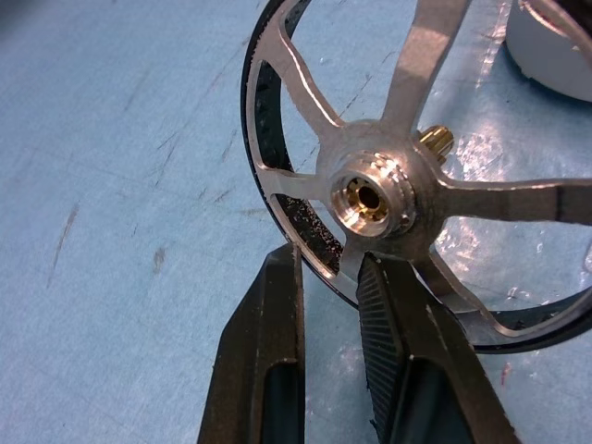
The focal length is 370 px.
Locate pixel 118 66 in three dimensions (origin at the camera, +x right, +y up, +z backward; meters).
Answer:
(-0.127, 0.114, -0.260)

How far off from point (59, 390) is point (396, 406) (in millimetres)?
156

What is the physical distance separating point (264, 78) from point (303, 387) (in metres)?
0.076

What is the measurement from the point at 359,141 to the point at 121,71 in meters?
0.240

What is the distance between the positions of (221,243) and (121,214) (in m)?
0.065

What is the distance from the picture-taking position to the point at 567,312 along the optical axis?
7.1 centimetres

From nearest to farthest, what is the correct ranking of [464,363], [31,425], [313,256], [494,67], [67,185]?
[464,363]
[313,256]
[31,425]
[494,67]
[67,185]

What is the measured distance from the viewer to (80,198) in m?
0.208

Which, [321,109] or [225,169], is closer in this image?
[321,109]

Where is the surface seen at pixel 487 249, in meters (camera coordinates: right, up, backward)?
(0.074, -0.010, -0.141)

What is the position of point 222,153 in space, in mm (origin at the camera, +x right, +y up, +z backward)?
(-40, 38, -197)

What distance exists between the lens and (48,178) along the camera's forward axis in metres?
0.223

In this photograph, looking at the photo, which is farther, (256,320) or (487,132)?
(487,132)

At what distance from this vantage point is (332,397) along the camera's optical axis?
0.430ft

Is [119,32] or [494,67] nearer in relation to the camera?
[494,67]

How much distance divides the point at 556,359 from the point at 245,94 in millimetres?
130

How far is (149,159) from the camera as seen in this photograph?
0.685ft

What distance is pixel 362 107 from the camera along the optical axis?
188 millimetres

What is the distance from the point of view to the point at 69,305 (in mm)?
176

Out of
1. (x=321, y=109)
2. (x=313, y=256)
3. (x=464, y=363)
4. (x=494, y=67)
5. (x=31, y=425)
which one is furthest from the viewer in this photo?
(x=494, y=67)

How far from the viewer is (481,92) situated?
0.571 ft

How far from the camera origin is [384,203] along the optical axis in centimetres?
8.0

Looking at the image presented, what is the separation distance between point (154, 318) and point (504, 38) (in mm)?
220
